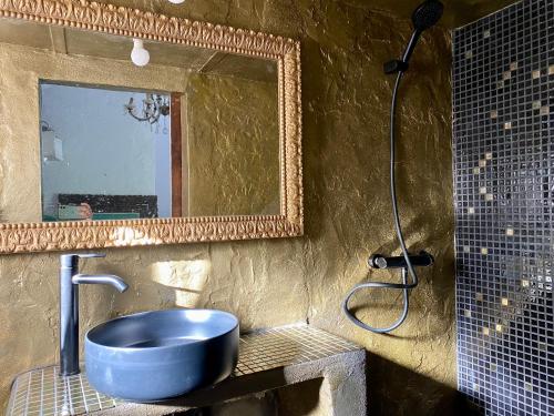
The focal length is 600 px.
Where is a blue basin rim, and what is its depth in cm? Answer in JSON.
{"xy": [161, 353], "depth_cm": 144.0}
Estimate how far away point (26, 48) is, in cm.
167.5
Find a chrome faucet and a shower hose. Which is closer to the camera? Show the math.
Chrome faucet: pixel (73, 306), depth: about 164.6 cm
Shower hose: pixel (402, 244), depth: about 210.6 cm
Comparison: 164.6 < 210.6
Closer: chrome faucet
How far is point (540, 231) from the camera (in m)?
2.065
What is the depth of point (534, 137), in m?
2.083
